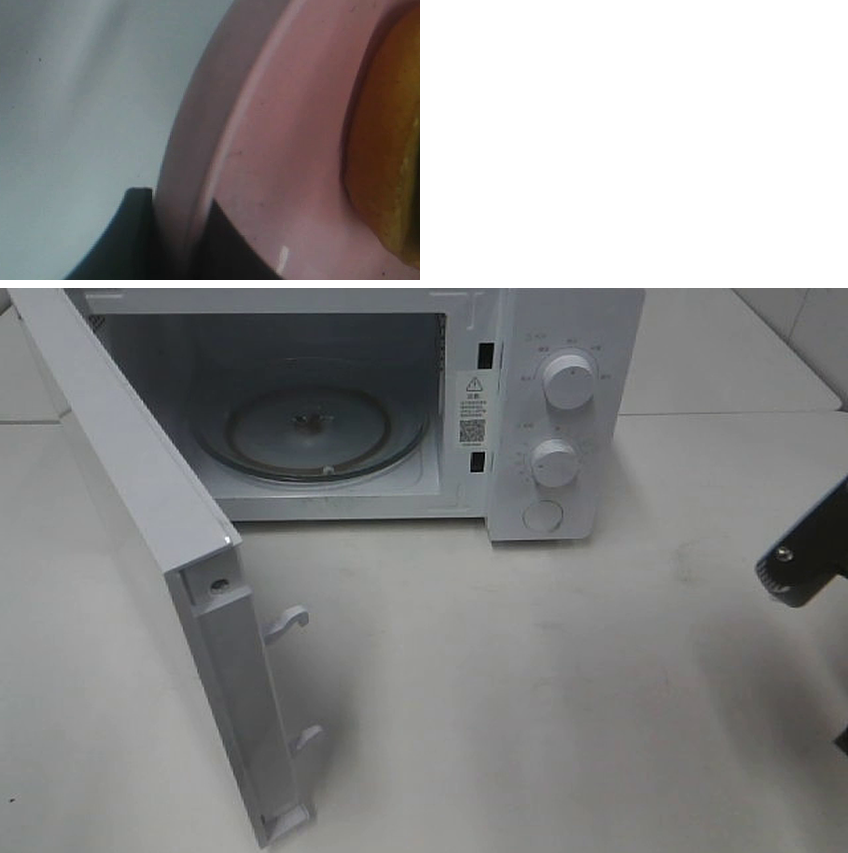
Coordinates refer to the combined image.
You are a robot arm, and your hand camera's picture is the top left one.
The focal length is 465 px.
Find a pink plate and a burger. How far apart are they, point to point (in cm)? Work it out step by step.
Pink plate: at (259, 164), depth ≈ 13.1 cm
Burger: at (399, 146), depth ≈ 13.9 cm
Gap across the image ≈ 4.3 cm
Depth gap = 13.9 − 13.1 = 0.8 cm
Straight-line distance = √(gap across the image² + depth gap²) = √(4.3² + 0.8²) = 4.4 cm
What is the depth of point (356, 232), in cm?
15.8
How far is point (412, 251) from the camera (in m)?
0.15
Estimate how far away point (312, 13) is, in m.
0.12
